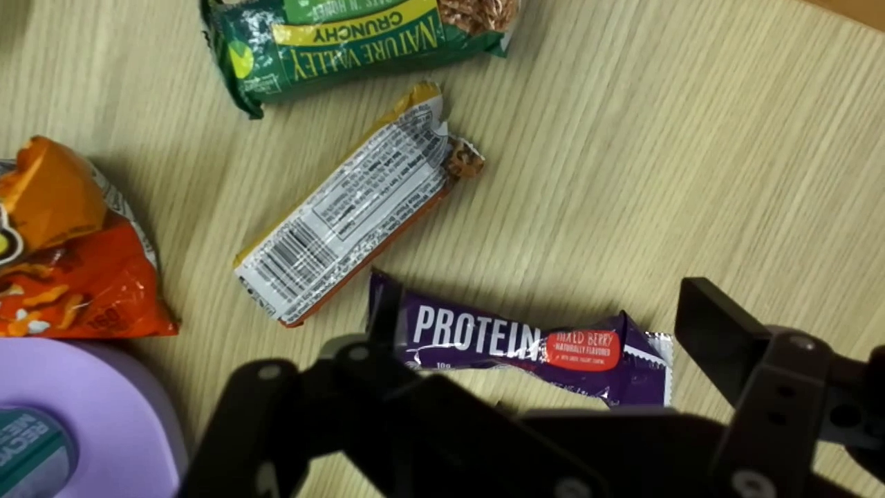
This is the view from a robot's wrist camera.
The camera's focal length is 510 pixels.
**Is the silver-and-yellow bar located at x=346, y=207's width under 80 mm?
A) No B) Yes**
B

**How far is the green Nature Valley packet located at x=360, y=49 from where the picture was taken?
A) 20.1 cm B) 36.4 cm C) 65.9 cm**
A

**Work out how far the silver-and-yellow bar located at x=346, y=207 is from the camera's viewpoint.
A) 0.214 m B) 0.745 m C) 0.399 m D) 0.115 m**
A

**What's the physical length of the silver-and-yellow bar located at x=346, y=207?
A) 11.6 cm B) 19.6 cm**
A

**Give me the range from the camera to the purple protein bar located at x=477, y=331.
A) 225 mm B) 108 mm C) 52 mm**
A

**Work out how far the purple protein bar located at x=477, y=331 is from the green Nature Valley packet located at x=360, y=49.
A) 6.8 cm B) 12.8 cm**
B

